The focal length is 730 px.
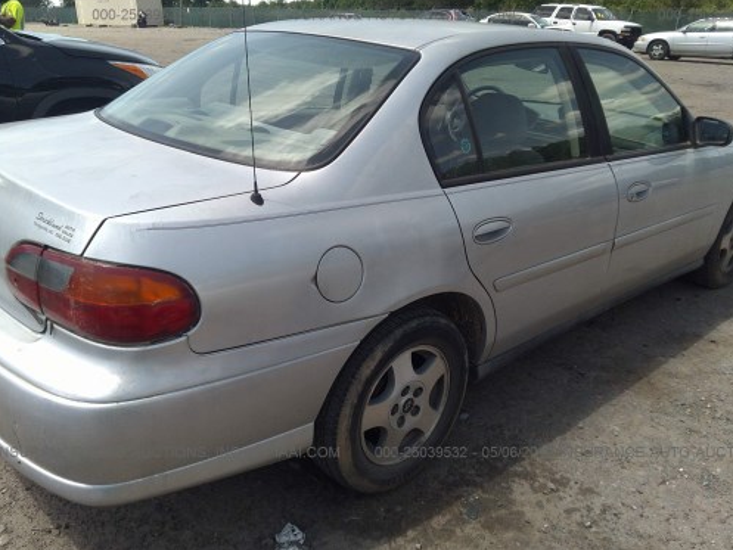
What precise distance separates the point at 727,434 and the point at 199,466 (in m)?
2.25

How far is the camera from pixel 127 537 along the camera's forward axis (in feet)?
7.74

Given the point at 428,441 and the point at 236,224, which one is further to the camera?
the point at 428,441

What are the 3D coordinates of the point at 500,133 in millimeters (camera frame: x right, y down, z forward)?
(517, -545, 2797)

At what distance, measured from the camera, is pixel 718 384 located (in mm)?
3474

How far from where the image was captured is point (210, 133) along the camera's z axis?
8.38 ft

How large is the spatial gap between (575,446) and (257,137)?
1753 millimetres

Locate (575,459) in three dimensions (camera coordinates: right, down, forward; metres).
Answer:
(0.83, 0.73, 2.87)

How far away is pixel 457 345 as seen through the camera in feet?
8.64

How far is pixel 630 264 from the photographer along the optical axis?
3453mm

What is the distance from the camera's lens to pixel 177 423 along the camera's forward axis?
1.91m

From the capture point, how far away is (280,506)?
2.53m

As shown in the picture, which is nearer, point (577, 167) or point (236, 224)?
point (236, 224)

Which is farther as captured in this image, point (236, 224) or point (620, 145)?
point (620, 145)

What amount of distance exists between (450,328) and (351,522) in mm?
745

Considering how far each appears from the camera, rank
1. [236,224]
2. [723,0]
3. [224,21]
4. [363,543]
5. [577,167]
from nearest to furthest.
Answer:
[236,224] → [363,543] → [577,167] → [723,0] → [224,21]

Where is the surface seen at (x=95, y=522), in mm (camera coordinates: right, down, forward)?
(-904, 826, 2422)

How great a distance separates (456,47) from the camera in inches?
107

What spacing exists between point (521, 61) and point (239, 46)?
4.01 ft

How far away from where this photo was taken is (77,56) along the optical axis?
5184mm

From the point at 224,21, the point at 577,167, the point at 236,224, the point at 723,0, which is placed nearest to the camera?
the point at 236,224

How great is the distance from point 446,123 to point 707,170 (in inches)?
78.7

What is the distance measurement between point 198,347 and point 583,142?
6.55 ft
